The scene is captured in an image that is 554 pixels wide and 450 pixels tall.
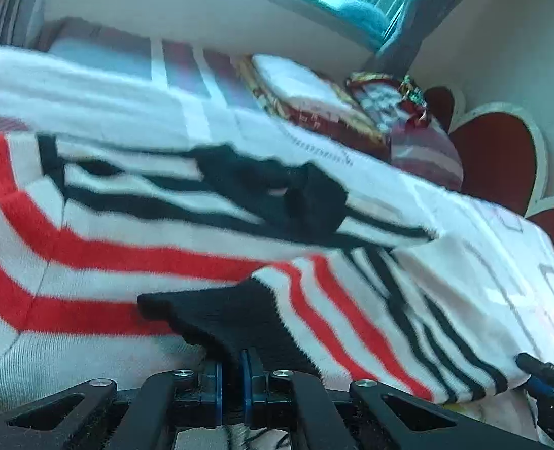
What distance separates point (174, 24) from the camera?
1547mm

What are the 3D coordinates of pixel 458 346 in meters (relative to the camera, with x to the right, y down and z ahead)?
(0.150, 0.093, 0.270)

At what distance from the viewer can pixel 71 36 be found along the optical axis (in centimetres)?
116.8

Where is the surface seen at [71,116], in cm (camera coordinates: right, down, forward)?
(-14.9, -8.5, 24.4)

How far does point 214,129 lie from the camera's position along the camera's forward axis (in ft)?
1.123

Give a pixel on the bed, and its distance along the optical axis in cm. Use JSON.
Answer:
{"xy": [485, 229], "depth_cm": 62.9}

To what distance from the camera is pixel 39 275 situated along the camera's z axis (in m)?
0.139

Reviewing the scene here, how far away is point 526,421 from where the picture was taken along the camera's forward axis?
261 millimetres

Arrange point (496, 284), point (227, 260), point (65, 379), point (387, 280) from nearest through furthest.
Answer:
point (65, 379)
point (227, 260)
point (387, 280)
point (496, 284)

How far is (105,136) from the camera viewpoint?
0.807 feet

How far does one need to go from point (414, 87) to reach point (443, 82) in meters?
0.437

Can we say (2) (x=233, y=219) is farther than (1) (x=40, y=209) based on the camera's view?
Yes

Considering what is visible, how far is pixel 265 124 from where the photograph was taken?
1.351 ft

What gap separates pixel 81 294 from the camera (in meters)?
0.145

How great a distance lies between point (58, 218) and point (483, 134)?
2105 millimetres

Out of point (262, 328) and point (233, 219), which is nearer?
point (262, 328)

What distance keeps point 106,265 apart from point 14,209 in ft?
0.187

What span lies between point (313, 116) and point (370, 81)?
2.273 ft
